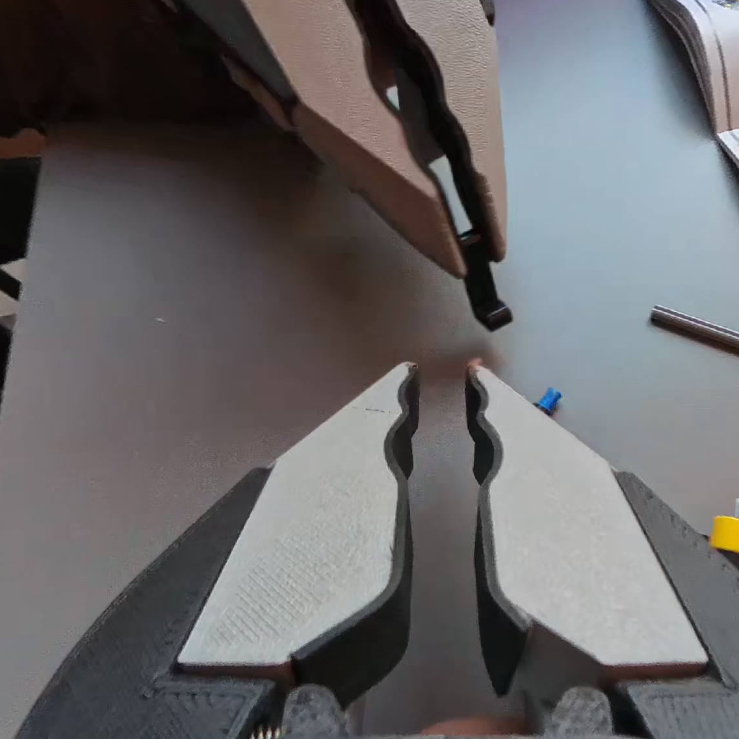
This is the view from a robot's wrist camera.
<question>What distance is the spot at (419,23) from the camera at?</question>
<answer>The camera is 0.155 metres from the spot at (419,23).</answer>
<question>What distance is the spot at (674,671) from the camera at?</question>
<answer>The camera is 0.055 metres from the spot at (674,671).</answer>
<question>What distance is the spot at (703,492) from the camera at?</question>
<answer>The camera is 0.141 metres from the spot at (703,492).</answer>
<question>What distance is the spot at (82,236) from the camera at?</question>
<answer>The camera is 0.272 metres from the spot at (82,236).</answer>
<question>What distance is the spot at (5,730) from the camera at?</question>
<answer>The camera is 0.167 metres from the spot at (5,730).</answer>
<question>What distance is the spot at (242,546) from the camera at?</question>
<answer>The camera is 0.081 metres from the spot at (242,546).</answer>
